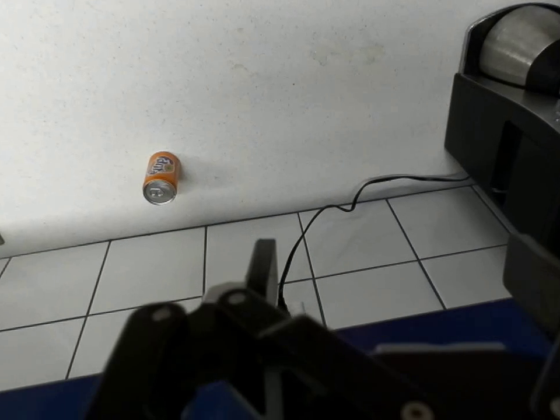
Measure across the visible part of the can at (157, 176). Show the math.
Actual size: about 5.3 cm
Edge pixels: (146, 175), (177, 180)
Size in the image = sqrt((177 - 146)^2 + (180 - 175)^2) = 31 px
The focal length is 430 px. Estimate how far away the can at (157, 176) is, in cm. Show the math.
Depth = focal length * actual size / size in the image = 430 * 5.3 / 31 = 73.5 cm
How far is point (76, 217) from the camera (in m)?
0.857
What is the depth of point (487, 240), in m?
0.839
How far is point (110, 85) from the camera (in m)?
0.721
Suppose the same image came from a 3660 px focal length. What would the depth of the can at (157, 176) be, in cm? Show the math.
Depth = focal length * actual size / size in the image = 3660 * 5.3 / 31 = 625.7 cm
